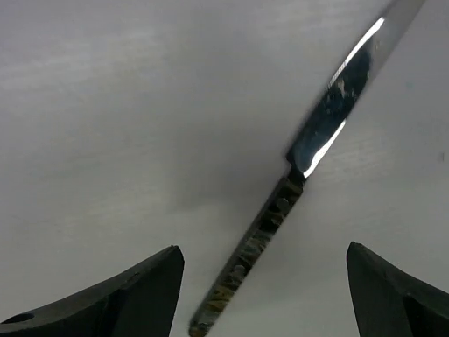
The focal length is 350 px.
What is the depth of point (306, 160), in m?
0.186
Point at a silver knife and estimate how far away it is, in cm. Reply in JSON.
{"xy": [365, 60], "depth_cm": 16.9}
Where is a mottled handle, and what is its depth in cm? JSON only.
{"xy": [285, 194], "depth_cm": 18.9}
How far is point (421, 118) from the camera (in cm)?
18.5
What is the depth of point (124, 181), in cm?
17.9
